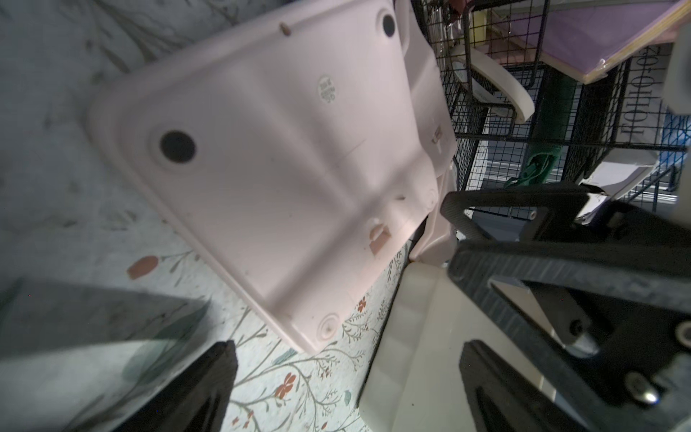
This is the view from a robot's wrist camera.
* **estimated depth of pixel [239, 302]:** 10.7 cm
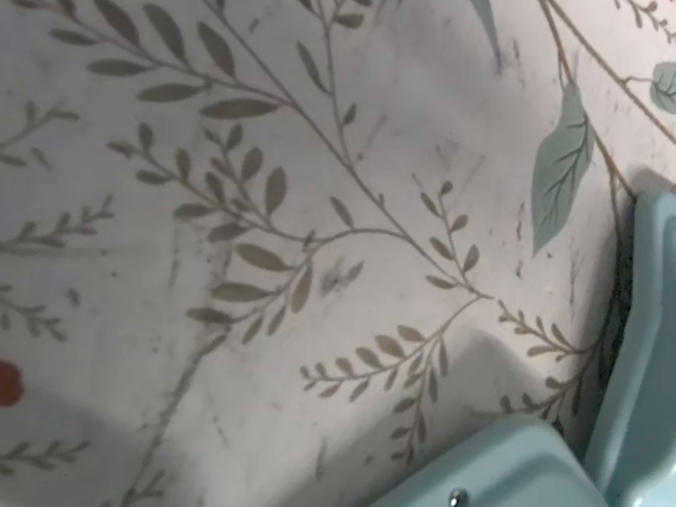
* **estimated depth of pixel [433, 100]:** 13.6 cm
